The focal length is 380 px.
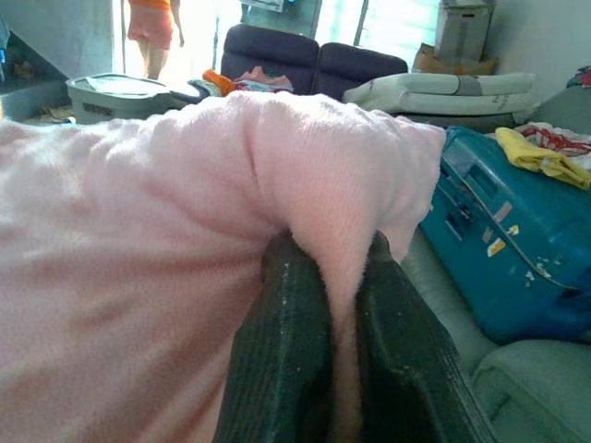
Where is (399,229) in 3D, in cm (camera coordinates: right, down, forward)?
(3.0, 0.2, 10.9)

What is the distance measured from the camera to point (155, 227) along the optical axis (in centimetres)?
10.3

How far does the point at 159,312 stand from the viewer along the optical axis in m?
0.09

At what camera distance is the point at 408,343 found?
5.8 centimetres

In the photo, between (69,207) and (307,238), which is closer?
(307,238)

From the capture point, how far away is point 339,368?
0.213ft

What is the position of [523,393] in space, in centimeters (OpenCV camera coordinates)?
(36.3, 27.4, 59.8)

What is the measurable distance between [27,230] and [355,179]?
10.0 cm

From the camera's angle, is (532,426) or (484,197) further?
(484,197)

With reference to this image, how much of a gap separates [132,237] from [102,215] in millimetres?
16

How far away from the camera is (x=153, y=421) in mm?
80

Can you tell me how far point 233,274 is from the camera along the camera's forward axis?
9.9 centimetres

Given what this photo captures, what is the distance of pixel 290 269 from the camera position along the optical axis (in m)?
0.07

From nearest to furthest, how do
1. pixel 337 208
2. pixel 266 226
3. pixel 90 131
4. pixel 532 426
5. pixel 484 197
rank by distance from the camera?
pixel 337 208
pixel 266 226
pixel 90 131
pixel 532 426
pixel 484 197

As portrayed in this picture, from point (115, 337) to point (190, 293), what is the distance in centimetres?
1.9

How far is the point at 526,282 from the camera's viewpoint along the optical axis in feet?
2.25

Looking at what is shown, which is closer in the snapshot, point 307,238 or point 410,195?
point 307,238

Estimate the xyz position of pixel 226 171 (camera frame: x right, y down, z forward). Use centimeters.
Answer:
(-1.8, -1.3, 9.8)

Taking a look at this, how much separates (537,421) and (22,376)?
0.71 metres

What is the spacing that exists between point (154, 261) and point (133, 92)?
153.6 cm

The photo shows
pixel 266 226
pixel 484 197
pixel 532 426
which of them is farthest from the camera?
pixel 484 197

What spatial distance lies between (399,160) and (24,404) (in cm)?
10.1

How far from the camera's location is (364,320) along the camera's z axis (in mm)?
62
